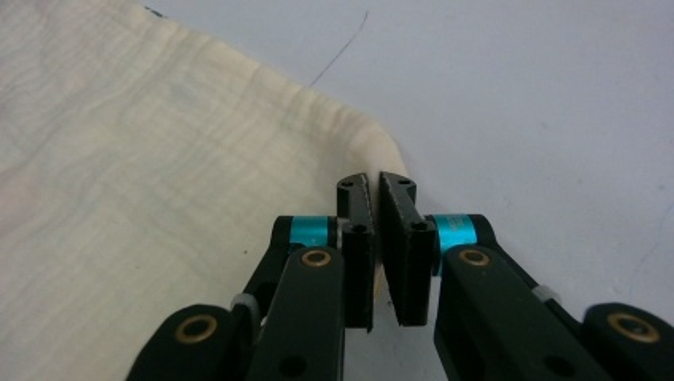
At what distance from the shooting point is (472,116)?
13.0 centimetres

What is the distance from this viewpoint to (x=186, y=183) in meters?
0.135

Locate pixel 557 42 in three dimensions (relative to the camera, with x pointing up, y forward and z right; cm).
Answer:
(6.0, 13.8, 8.9)

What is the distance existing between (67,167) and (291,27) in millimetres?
116

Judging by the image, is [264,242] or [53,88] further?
[53,88]

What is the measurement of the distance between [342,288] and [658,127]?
129mm

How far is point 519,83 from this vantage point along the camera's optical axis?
0.435 ft

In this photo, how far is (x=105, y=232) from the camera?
131 mm

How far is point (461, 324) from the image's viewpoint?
62 millimetres

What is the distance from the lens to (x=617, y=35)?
13.5cm

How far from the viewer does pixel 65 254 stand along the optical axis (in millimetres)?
130

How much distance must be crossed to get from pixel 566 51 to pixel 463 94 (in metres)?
0.045

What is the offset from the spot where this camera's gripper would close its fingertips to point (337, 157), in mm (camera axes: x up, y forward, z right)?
(18, 7, -8)

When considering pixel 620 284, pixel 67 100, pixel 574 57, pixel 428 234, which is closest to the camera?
pixel 428 234

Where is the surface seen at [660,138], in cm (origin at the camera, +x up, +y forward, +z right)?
(1.7, 11.6, 11.0)

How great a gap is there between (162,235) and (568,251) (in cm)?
13.8

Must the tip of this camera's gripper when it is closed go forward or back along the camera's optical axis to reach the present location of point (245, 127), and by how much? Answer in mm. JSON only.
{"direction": "forward", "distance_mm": 30}

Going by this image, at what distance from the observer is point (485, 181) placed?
11.9 centimetres

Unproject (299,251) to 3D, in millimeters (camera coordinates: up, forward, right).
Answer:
(-13, 72, -8)

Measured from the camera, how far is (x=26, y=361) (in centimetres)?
11.6

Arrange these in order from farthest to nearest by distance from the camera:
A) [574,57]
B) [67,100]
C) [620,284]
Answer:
[67,100] > [574,57] > [620,284]

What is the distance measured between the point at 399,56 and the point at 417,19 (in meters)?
0.022

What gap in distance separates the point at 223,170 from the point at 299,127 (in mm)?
34

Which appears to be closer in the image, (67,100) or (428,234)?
(428,234)

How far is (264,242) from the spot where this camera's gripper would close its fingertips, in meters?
0.037

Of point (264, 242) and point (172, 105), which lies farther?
point (172, 105)

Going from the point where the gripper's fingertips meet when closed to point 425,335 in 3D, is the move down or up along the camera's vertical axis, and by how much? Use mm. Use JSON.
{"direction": "down", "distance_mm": 37}
